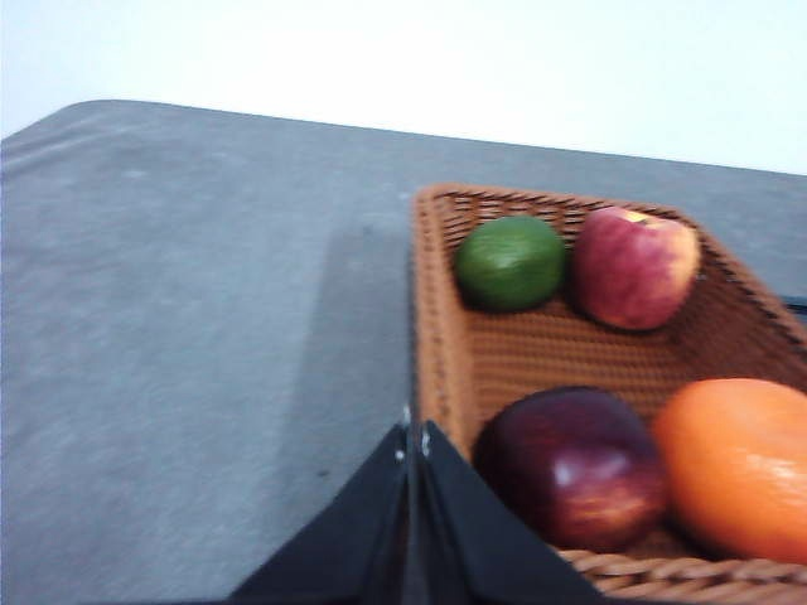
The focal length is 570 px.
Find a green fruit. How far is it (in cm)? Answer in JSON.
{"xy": [511, 264], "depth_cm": 33.3}
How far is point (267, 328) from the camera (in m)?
0.345
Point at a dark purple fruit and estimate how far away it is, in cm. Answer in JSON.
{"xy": [574, 465], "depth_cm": 19.2}
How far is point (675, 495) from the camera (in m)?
0.217
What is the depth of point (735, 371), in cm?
30.8
